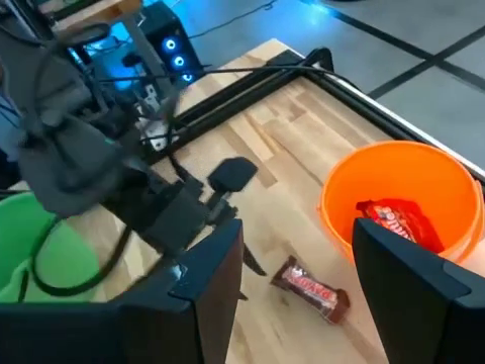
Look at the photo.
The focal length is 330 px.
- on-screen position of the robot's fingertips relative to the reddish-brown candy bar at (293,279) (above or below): above
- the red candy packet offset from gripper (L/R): 0.130 m right
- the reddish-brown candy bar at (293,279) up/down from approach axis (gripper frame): 0.193 m down
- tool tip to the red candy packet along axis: 0.250 m
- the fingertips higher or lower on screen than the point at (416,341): higher
